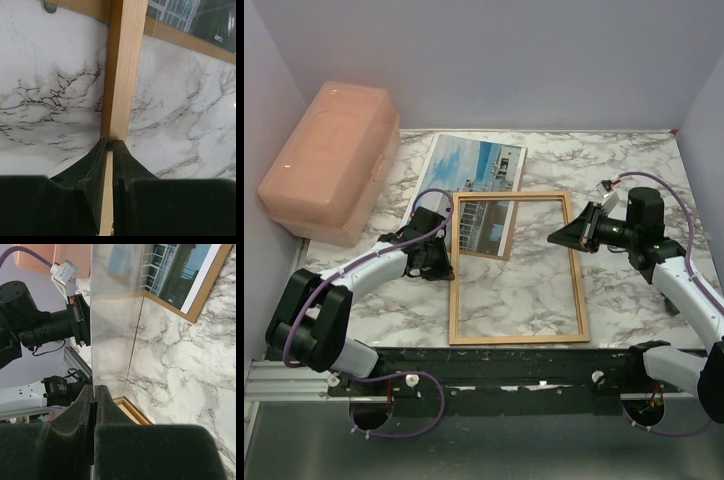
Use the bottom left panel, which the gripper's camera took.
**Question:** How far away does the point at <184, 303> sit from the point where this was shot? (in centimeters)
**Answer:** 30.5 centimeters.

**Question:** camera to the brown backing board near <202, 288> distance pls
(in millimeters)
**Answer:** 278 millimeters.

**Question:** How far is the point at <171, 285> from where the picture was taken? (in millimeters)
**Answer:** 324 millimeters.

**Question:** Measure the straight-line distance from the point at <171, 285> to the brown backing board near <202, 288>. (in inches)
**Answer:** 2.3 inches.

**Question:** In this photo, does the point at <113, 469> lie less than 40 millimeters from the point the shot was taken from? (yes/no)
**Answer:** Yes.

